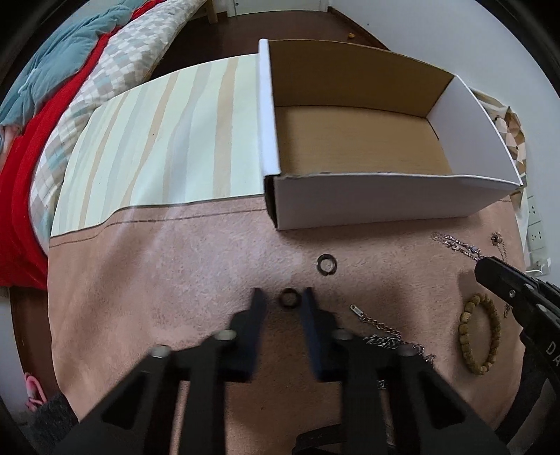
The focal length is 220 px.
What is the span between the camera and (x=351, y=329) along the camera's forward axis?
0.125 metres

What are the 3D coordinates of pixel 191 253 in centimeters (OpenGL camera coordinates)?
(-6.1, -1.1, -13.7)

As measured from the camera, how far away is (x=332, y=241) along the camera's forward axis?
13.9 cm

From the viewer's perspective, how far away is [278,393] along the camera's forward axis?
11.4 centimetres

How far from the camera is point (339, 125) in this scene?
163mm

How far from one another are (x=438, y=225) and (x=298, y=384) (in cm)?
16.1

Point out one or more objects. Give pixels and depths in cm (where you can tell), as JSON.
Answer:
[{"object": "small dark ring", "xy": [289, 299]}, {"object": "pink mat", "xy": [174, 265], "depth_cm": 13.5}, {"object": "wall socket", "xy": [537, 230]}, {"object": "wooden bead bracelet", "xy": [477, 336]}, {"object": "silver chain", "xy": [381, 327]}, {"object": "striped cloth", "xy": [157, 139], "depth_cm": 16.3}]

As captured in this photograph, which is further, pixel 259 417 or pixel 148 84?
pixel 148 84

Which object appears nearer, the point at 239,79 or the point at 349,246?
the point at 349,246

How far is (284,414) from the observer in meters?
0.110

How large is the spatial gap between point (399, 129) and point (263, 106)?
154 millimetres

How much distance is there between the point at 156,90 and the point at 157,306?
9.86 inches

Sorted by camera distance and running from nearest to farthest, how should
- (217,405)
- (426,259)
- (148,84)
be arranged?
(217,405), (426,259), (148,84)

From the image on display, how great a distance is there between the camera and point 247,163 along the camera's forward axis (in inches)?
6.07

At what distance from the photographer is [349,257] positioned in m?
0.137

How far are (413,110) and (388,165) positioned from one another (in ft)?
0.286

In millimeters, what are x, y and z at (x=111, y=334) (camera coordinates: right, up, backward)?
(-139, -78, -120)

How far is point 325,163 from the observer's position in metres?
0.153
